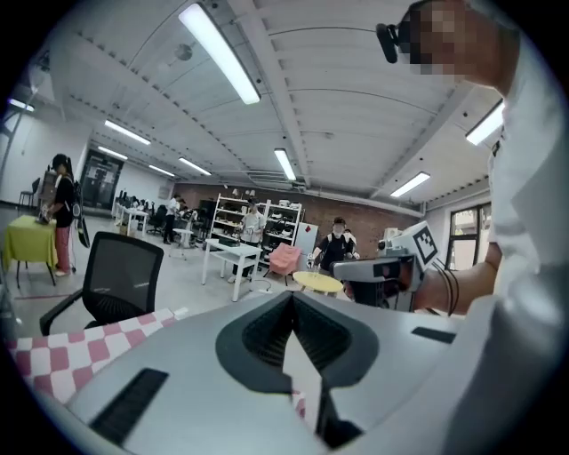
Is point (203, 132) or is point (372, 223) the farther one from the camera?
Point (372, 223)
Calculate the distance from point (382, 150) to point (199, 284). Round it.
3.9 m
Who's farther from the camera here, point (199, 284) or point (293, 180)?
Point (293, 180)
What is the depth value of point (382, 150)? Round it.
1.9 m
